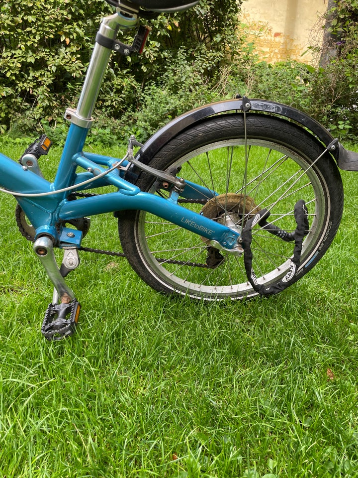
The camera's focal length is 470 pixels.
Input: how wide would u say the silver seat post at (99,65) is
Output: 37 mm
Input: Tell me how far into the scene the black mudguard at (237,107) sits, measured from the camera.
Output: 1049 mm
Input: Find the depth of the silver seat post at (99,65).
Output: 998 mm
